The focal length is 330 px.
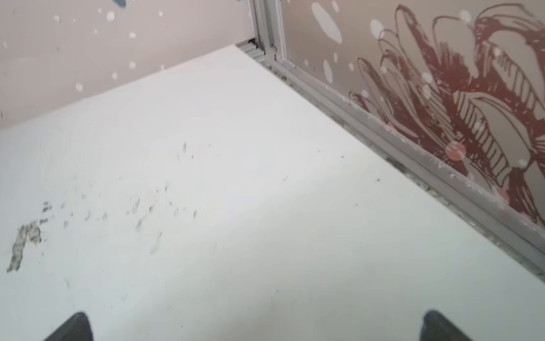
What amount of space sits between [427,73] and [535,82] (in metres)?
0.086

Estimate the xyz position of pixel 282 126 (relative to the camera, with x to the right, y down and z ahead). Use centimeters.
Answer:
(0.9, -4.3, 32.8)

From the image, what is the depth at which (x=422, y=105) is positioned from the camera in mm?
319

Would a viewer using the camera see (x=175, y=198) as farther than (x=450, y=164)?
No

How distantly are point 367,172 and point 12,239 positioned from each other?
0.296m

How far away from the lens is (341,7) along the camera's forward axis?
0.358 meters

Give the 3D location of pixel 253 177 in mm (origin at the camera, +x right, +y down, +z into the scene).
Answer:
(-16, 4, 283)

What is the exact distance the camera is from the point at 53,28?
402 millimetres

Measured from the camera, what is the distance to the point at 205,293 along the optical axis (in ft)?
0.704

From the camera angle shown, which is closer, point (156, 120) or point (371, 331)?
point (371, 331)

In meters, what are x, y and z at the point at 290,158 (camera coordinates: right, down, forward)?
(0.015, -0.012, 0.294)

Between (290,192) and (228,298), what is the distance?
0.090 metres

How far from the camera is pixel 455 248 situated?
21.5 cm

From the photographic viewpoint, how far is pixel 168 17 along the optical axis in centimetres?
45.7

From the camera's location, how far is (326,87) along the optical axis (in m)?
0.457

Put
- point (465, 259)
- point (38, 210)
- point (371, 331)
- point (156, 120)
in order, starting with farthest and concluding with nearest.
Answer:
point (156, 120), point (38, 210), point (465, 259), point (371, 331)

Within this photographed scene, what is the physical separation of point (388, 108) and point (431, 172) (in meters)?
0.083

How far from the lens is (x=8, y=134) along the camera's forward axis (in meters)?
0.389

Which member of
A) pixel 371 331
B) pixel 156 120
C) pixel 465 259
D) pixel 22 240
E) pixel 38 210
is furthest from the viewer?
pixel 156 120

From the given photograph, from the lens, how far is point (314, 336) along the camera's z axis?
0.190m

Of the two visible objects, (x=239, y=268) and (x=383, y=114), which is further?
(x=383, y=114)

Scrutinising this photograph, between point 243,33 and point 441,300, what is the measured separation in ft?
1.479

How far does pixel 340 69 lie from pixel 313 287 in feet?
0.922
